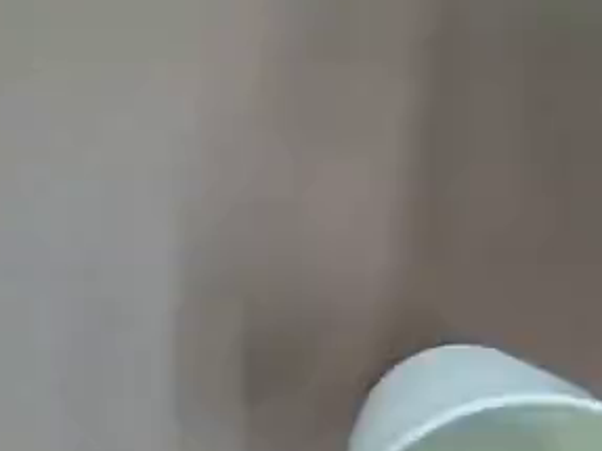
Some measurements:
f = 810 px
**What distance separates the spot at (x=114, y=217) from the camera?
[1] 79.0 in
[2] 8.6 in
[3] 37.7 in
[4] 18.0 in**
2

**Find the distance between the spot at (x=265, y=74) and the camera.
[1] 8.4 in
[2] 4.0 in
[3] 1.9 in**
1

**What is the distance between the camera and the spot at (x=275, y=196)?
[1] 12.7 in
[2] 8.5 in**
2

